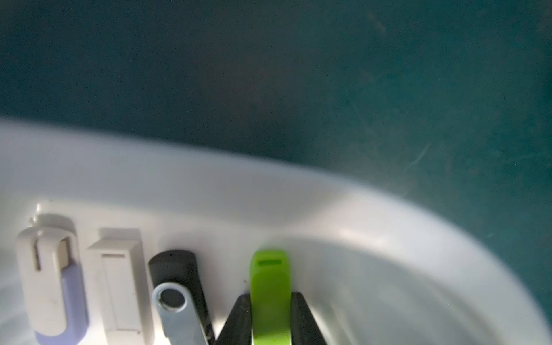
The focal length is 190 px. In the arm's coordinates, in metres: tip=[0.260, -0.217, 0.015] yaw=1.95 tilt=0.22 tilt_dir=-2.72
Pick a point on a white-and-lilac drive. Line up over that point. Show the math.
White-and-lilac drive: at (51, 281)
Going straight down, the gripper lands at: (273, 290)
Error right in the image ≈ -0.106 m
Error up in the image ≈ 0.008 m
Image right, in the arm's axes = (cos(yaw), sin(yaw)) = (cos(1.95), sin(1.95)) = (-0.370, 0.929)
Image up, in the arm's axes = (-sin(yaw), cos(yaw)) = (-0.929, -0.370)
Move = error right × image right + error up × image up = -0.106 × (-0.370, 0.929) + 0.008 × (-0.929, -0.370) = (0.032, -0.101) m
New position = tip + move = (0.260, -0.217) + (0.032, -0.101) = (0.292, -0.318) m
Length of the move = √(0.032² + (-0.101)²) = 0.106 m
Lined up before moving (within 0.02 m)? 0.106 ≥ 0.02, so no
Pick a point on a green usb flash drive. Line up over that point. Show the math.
Green usb flash drive: at (270, 283)
Going straight down, the gripper lands at: (273, 290)
Error right in the image ≈ -0.002 m
Error up in the image ≈ 0.012 m
Image right, in the arm's axes = (cos(yaw), sin(yaw)) = (cos(1.95), sin(1.95)) = (-0.370, 0.929)
Image up, in the arm's axes = (-sin(yaw), cos(yaw)) = (-0.929, -0.370)
Move = error right × image right + error up × image up = -0.002 × (-0.370, 0.929) + 0.012 × (-0.929, -0.370) = (-0.010, -0.006) m
New position = tip + move = (0.260, -0.217) + (-0.010, -0.006) = (0.250, -0.223) m
Length of the move = √((-0.010)² + (-0.006)²) = 0.012 m
Lined up before moving (within 0.02 m)? 0.012 < 0.02, so yes
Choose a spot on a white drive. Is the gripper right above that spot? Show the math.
White drive: at (119, 281)
Going straight down, the gripper lands at: (273, 290)
Error right in the image ≈ -0.072 m
Error up in the image ≈ 0.007 m
Image right, in the arm's axes = (cos(yaw), sin(yaw)) = (cos(1.95), sin(1.95)) = (-0.370, 0.929)
Image up, in the arm's axes = (-sin(yaw), cos(yaw)) = (-0.929, -0.370)
Move = error right × image right + error up × image up = -0.072 × (-0.370, 0.929) + 0.007 × (-0.929, -0.370) = (0.020, -0.069) m
New position = tip + move = (0.260, -0.217) + (0.020, -0.069) = (0.280, -0.286) m
Length of the move = √(0.020² + (-0.069)²) = 0.072 m
Lined up (within 0.02 m)? 0.072 ≥ 0.02, so no
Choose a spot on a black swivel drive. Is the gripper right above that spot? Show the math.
Black swivel drive: at (176, 287)
Going straight down, the gripper lands at: (273, 290)
Error right in the image ≈ -0.045 m
Error up in the image ≈ 0.007 m
Image right, in the arm's axes = (cos(yaw), sin(yaw)) = (cos(1.95), sin(1.95)) = (-0.370, 0.929)
Image up, in the arm's axes = (-sin(yaw), cos(yaw)) = (-0.929, -0.370)
Move = error right × image right + error up × image up = -0.045 × (-0.370, 0.929) + 0.007 × (-0.929, -0.370) = (0.010, -0.044) m
New position = tip + move = (0.260, -0.217) + (0.010, -0.044) = (0.270, -0.261) m
Length of the move = √(0.010² + (-0.044)²) = 0.045 m
Lined up (within 0.02 m)? 0.045 ≥ 0.02, so no
